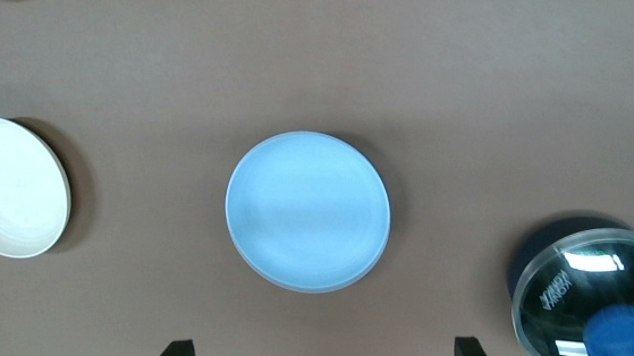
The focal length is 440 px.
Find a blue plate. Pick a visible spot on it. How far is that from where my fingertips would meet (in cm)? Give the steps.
Where the fingertips would meet: at (325, 346), depth ≈ 16.4 cm
Blue plate: at (307, 202), depth ≈ 54.0 cm
Forward = object depth - fingertip depth = 54.0 - 16.4 = 37.6 cm
Right of the fingertips ≈ -4.6 cm
Down from the fingertips ≈ -4.0 cm
Straight-line distance = √(forward² + right² + down²) = √(37.6² + (-4.6)² + (-4.0)²) = 38.1 cm
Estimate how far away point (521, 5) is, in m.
0.451
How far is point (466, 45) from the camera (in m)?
0.469
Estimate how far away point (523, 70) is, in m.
0.465
